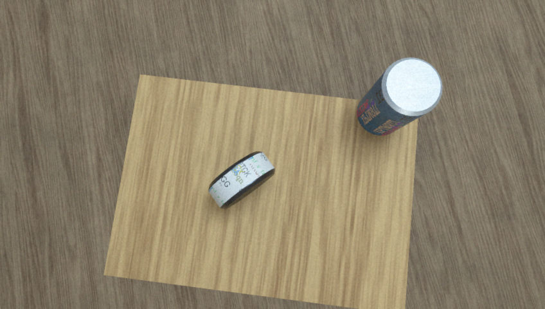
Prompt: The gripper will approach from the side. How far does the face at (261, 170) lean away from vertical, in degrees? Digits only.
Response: 51

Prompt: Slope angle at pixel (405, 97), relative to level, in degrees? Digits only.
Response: 0

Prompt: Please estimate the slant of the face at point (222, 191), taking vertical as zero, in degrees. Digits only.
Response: 54

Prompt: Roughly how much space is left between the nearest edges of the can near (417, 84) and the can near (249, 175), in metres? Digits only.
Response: 0.138

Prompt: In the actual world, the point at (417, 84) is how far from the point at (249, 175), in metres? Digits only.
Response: 0.210

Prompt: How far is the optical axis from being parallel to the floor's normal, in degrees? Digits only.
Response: 8

